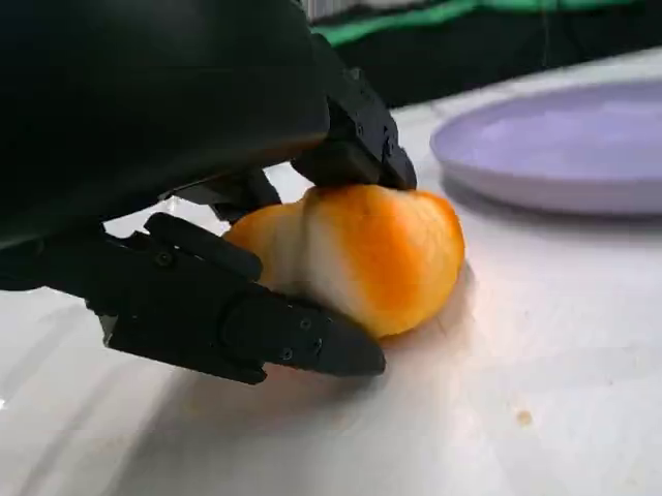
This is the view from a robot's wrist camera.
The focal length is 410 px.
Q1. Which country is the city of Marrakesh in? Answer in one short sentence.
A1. Marrakesh is in Morocco.

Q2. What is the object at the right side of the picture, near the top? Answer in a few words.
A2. A purple plate

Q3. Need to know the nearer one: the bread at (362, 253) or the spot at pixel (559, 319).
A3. That's the bread at (362, 253).

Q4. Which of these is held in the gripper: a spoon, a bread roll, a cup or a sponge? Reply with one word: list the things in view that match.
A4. Bread

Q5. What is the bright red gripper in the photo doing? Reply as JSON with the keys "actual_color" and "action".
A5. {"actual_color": "black", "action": "holding something orange and white"}

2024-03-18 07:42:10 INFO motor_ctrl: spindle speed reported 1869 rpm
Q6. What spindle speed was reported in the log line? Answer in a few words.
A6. 1869 rpm

